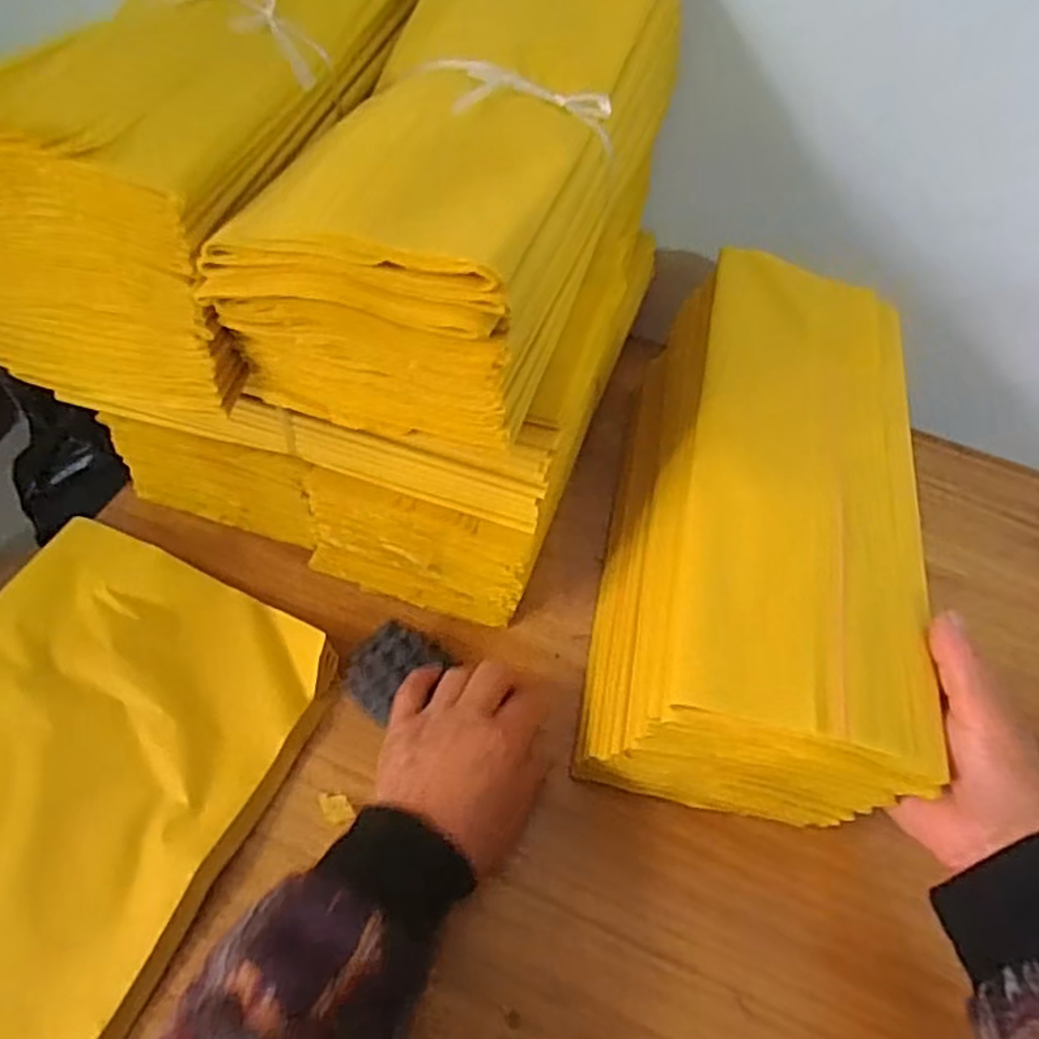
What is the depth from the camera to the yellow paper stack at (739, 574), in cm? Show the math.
Edges: (761, 253), (765, 821)
Actual size parallel to the image plane ≈ 33.7 cm
Apparent size = √((765 - 761)² + (821 - 253)²) = 568 px
Focal length ≈ 770 px
Depth = focal length × actual size / apparent size = 770 × 33.7 / 568 = 45.7 cm
